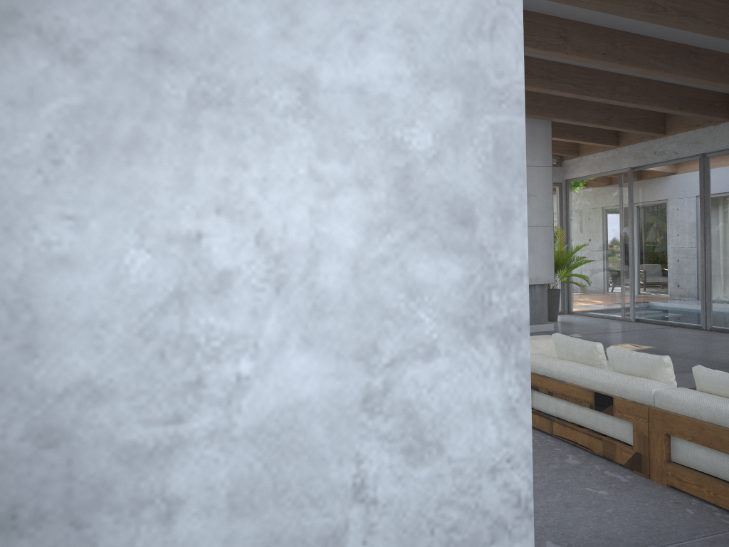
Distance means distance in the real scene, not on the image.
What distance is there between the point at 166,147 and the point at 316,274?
170 millimetres

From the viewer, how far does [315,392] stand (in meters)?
0.58

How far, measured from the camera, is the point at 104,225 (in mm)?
521

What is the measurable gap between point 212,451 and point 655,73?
798 centimetres

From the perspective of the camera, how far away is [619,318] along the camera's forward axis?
455 inches

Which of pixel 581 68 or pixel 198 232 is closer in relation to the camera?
pixel 198 232

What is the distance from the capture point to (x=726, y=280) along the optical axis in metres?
9.51

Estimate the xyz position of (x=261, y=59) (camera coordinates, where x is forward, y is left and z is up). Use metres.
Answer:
(0.56, 0.09, 0.19)

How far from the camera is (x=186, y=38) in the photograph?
0.54 meters

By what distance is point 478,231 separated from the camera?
0.64m

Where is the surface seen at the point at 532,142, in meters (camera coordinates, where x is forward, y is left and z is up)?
(10.16, -2.70, 2.11)

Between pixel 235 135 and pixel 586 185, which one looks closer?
pixel 235 135

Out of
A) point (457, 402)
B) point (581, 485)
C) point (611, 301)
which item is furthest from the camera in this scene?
point (611, 301)

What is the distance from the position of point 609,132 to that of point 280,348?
11.8 m

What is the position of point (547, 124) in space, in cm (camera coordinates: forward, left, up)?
(1024, -297, 242)

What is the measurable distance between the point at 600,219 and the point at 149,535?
12377 mm

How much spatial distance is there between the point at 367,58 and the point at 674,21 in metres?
6.34

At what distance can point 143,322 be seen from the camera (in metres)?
0.53

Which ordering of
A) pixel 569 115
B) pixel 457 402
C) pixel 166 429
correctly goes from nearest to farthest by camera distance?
pixel 166 429, pixel 457 402, pixel 569 115

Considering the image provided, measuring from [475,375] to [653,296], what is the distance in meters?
11.3

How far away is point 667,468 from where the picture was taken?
137 inches

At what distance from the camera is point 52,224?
508mm

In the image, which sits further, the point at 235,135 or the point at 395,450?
the point at 395,450
